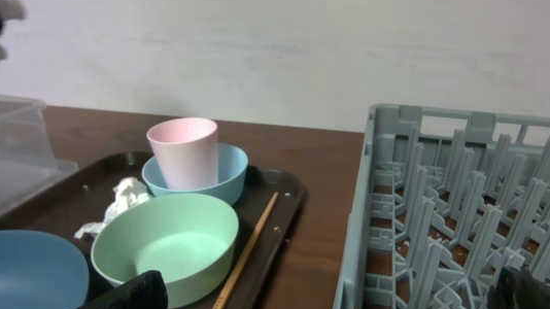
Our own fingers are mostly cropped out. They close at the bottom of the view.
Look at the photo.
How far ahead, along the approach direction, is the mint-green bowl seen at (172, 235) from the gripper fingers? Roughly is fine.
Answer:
21 centimeters
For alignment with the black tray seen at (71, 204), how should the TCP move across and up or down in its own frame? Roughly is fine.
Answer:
left 30 centimeters, then down 12 centimeters
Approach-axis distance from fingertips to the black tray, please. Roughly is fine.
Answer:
27 centimeters
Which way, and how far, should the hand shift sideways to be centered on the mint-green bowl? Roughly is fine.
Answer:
left 16 centimeters
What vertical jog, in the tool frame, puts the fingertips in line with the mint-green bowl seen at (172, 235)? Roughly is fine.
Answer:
down 12 centimeters
